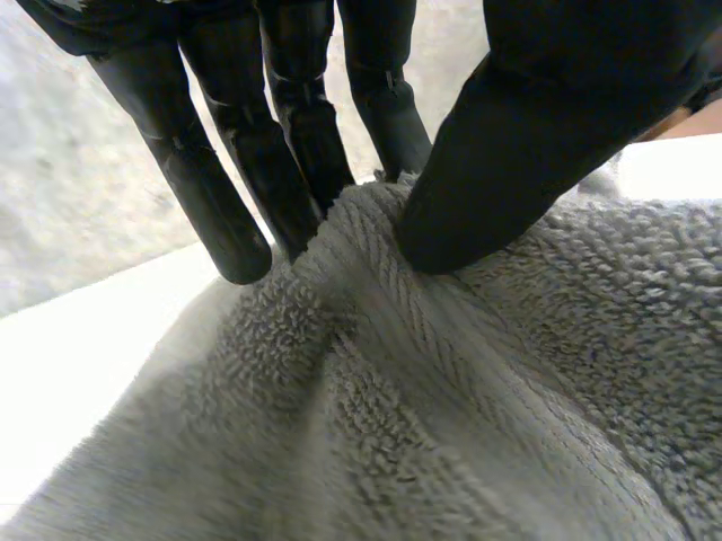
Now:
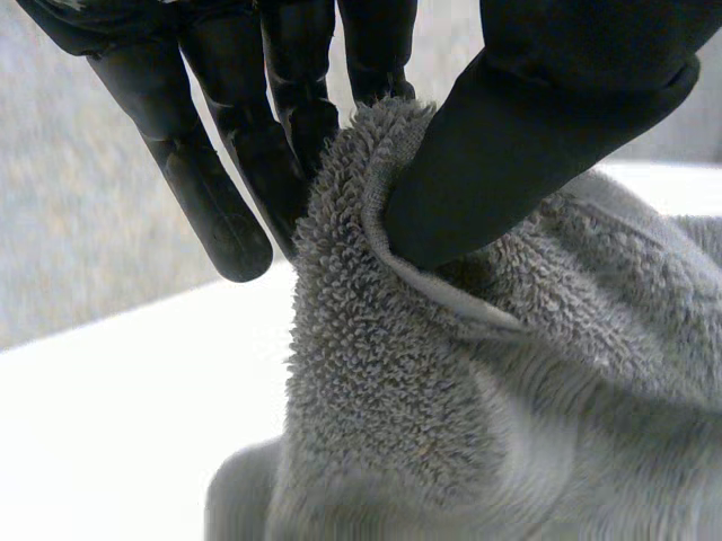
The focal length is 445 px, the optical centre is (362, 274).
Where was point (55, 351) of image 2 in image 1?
out of view
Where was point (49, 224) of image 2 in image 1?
out of view
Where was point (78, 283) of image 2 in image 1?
out of view
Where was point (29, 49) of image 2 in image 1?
out of view
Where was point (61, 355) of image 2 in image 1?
out of view
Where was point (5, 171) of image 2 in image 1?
out of view
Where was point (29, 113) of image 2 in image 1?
out of view
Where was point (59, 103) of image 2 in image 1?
out of view
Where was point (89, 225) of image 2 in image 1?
out of view
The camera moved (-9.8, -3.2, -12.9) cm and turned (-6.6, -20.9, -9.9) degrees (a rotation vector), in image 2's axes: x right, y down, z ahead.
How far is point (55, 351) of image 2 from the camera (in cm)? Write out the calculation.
Same point in image 1: out of view, so can't triangulate
Estimated depth ≈ 56.6 cm
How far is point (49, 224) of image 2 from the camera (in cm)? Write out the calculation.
Same point in image 1: out of view, so can't triangulate
Estimated depth ≈ 58.0 cm
